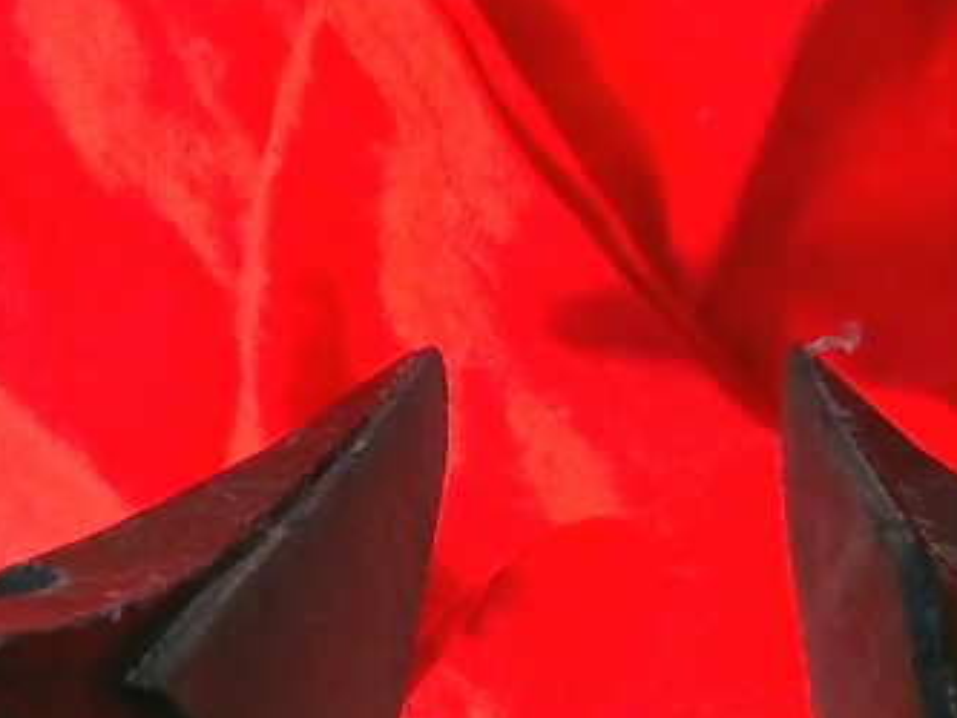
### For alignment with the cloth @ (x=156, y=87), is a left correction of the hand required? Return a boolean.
true

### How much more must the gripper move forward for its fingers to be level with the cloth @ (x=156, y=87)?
5.1 centimeters

